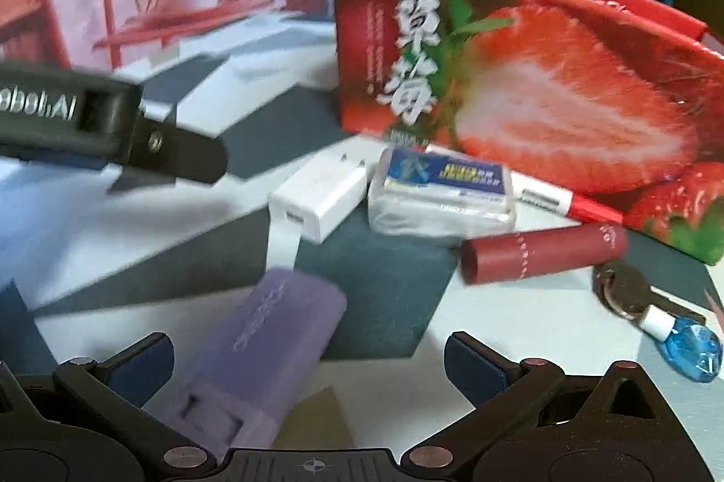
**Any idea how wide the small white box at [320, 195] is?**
0.037m.

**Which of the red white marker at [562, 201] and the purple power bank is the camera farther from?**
The red white marker.

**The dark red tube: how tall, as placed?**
0.022m.

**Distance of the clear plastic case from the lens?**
0.209m.

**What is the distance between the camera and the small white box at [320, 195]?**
0.216m.

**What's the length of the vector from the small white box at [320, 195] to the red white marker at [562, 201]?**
0.146m.

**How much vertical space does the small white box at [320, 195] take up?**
0.023m.

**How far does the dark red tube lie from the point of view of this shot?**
0.180m.

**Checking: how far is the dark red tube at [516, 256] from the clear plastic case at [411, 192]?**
0.062m.

